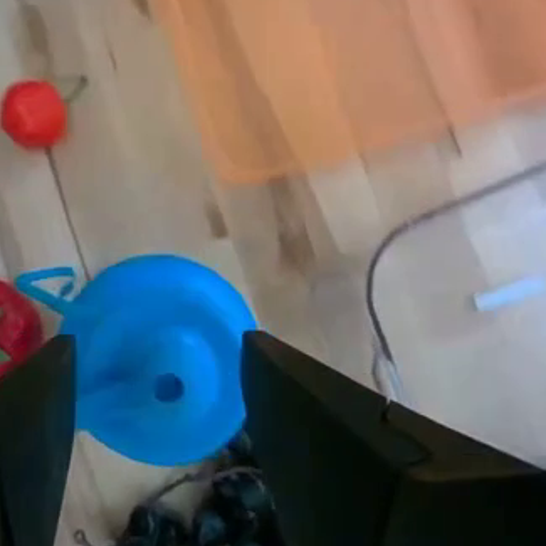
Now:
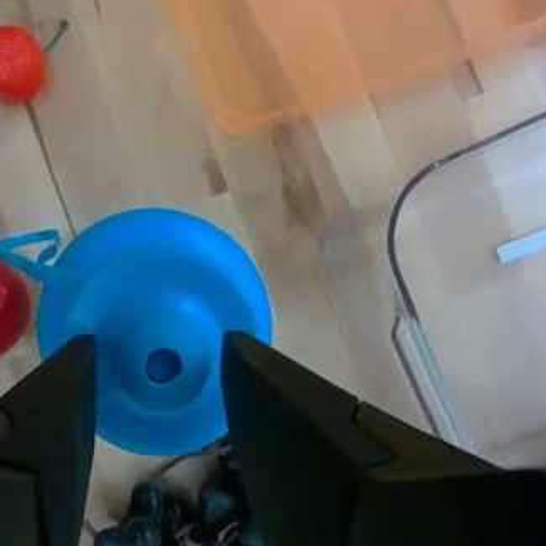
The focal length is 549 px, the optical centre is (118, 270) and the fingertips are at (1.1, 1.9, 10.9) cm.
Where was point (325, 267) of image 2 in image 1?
[315, 310]
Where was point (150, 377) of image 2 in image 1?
[157, 396]
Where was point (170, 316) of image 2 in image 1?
[175, 349]
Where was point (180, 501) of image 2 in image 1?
[176, 524]
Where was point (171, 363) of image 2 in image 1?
[176, 386]
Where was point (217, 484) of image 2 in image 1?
[211, 508]
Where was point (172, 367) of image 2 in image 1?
[176, 389]
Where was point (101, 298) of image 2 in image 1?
[115, 333]
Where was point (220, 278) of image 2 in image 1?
[219, 319]
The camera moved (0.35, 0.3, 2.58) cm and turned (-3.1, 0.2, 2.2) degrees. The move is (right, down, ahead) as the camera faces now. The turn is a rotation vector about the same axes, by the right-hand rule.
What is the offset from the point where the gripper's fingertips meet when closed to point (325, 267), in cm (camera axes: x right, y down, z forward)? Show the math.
In image 1: (315, 310)
Lens distortion: small, but the point shifts too little to triangulate reliably
Depth by eye ≈ 29.2 cm
Right of the camera = (x - centre x) * depth / focal length = (325 - 118) * 29.2 / 549 = 11.0 cm
Down from the camera = (y - centre y) * depth / focal length = (267 - 270) * 29.2 / 549 = -0.2 cm
Offset = (right, down, depth) - fingertips = (11.0, -0.2, 29.2) - (1.1, 1.9, 10.9) = (9.9, -2.1, 18.3) cm
Would closing now pinch that exact spot? no
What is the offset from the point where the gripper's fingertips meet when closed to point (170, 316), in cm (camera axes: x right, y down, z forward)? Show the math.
In image 1: (175, 349)
Lens distortion: small
Without the rotation = (175, 349) rotated by (3.1, -0.2, -2.2) degrees = (175, 317)
Parallax in x = 175 - 170 = 5 px, too small to triangulate
Depth by eye ≈ 11.0 cm
Right of the camera = (x - centre x) * depth / focal length = (170 - 118) * 11.0 / 549 = 1.0 cm
Down from the camera = (y - centre y) * depth / focal length = (316 - 270) * 11.0 / 549 = 0.9 cm
Offset = (right, down, depth) - fingertips = (1.0, 0.9, 11.0) - (1.1, 1.9, 10.9) = (-0.1, -1.0, 0.1) cm
Would closing now pinch that exact spot? yes
